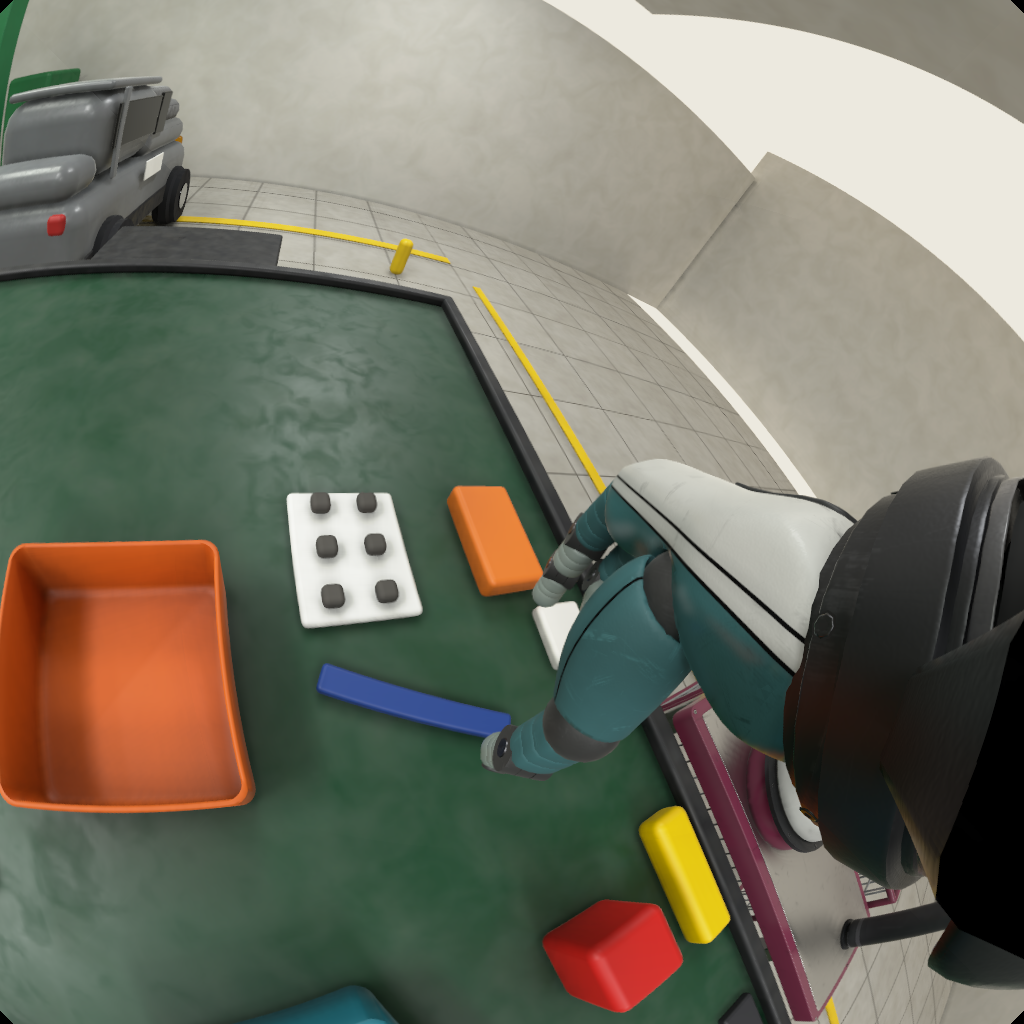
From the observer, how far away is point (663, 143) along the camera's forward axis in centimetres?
395.4

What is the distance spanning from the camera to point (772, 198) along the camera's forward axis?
176.46 inches

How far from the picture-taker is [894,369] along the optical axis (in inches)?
141.05

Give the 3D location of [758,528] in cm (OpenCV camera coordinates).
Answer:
(4.2, 0.3, 6.5)

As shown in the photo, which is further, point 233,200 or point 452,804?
point 233,200

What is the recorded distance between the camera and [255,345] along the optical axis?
1.149 feet

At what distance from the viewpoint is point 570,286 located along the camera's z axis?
4.605 meters

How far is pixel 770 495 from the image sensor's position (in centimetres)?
7.6

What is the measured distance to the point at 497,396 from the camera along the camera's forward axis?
457 millimetres

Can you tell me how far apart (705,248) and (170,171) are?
710.4cm

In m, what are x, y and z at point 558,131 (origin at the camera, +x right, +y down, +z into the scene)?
(0.540, -4.419, 3.607)

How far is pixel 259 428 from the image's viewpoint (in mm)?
299

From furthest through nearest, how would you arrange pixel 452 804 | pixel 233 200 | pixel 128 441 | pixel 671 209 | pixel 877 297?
pixel 671 209, pixel 877 297, pixel 233 200, pixel 128 441, pixel 452 804

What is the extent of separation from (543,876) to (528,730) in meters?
0.176

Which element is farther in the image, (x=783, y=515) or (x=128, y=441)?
(x=128, y=441)

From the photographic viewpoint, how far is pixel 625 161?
13.537 ft

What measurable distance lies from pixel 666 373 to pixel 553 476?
9.322 feet

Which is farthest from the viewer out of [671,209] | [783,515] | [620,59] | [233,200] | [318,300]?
[671,209]

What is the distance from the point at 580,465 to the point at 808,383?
180.00 inches

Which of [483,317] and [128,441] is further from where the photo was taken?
[483,317]

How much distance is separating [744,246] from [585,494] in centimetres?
595.1

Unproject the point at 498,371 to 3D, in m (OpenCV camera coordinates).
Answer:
(-0.078, -0.815, 2.409)

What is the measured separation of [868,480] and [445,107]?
6.433 meters
